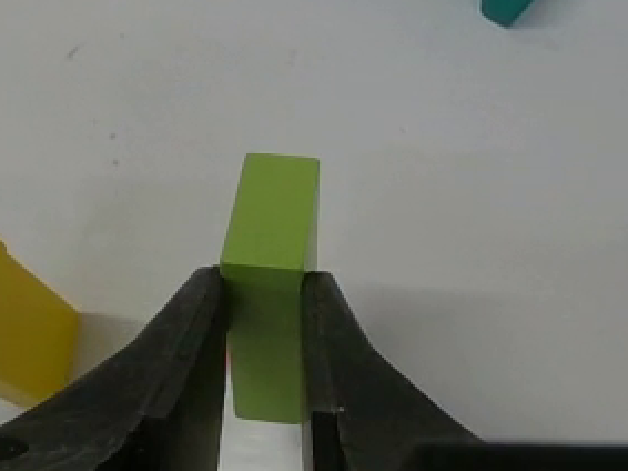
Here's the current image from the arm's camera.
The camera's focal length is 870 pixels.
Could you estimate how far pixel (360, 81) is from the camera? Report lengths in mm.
233 millimetres.

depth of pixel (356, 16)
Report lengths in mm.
241 millimetres.

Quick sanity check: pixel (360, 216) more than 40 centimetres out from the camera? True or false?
False.

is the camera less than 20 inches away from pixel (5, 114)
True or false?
True.

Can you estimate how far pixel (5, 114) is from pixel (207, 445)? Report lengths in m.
0.161 metres.

